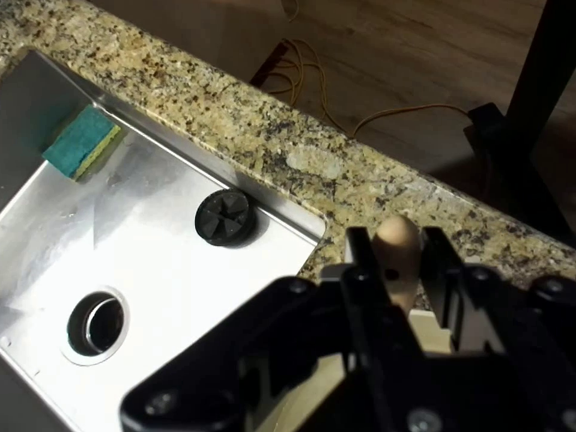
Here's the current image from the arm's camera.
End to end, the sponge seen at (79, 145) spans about 11.0 centimetres.
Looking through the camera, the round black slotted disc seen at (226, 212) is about 61.3 centimetres away.
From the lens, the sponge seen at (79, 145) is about 70.3 centimetres away.
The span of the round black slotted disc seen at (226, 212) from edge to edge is 8.5 centimetres.
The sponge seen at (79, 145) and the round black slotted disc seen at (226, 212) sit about 29.0 centimetres from each other.
